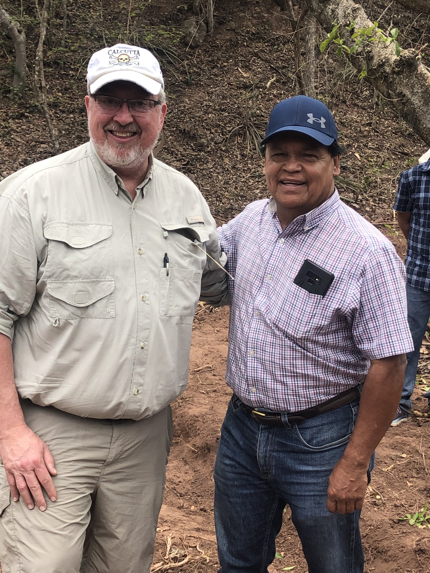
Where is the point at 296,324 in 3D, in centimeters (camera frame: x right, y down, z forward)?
(36, 17, 254)

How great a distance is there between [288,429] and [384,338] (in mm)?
610

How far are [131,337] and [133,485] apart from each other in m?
0.80

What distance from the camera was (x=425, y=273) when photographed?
16.0ft

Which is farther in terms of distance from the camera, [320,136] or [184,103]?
[184,103]

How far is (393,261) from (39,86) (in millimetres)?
10971

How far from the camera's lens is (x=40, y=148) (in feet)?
35.1

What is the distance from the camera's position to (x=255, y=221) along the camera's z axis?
9.70ft

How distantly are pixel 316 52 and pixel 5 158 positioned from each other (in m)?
6.43

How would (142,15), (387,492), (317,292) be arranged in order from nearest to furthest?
(317,292), (387,492), (142,15)

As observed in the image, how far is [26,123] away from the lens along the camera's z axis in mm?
11414

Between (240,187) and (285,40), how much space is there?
5.96m

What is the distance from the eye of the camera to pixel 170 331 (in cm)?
271

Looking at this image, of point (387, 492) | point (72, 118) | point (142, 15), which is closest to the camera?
point (387, 492)

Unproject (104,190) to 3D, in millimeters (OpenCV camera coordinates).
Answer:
(-514, -448, 2678)

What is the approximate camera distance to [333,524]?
101 inches

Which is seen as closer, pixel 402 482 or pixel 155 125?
pixel 155 125

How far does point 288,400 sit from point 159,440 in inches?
29.8

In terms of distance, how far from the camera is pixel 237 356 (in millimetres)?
2799

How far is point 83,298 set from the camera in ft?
8.23

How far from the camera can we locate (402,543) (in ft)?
12.8

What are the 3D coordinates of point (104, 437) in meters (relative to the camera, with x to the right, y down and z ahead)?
(-0.52, 0.71, 2.71)

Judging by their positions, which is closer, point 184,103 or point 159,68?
point 159,68
